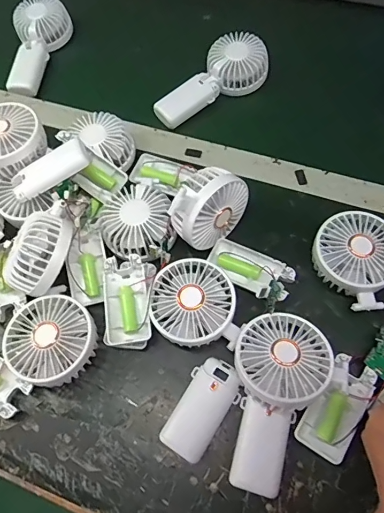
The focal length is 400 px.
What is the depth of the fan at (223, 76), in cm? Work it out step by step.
Opposite edges: (169, 129), (260, 38)
Real size ≈ 18.6 cm
Size in the image = √((260 - 169)² + (129 - 38)²) = 129 px
Distance from the camera = focal length × real size / size in the image = 400 × 18.6 / 129 = 57.7 cm
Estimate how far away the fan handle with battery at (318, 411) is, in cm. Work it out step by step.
Opposite edges: (368, 367), (320, 456)
Real size ≈ 9.3 cm
Size in the image = √((368 - 320)² + (456 - 367)²) = 101 px
Distance from the camera = focal length × real size / size in the image = 400 × 9.3 / 101 = 36.8 cm
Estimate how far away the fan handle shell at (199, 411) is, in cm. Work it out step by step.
Opposite edges: (227, 363), (175, 453)
Real size ≈ 9.9 cm
Size in the image = √((227 - 175)² + (453 - 363)²) = 104 px
Distance from the camera = focal length × real size / size in the image = 400 × 9.9 / 104 = 38.1 cm
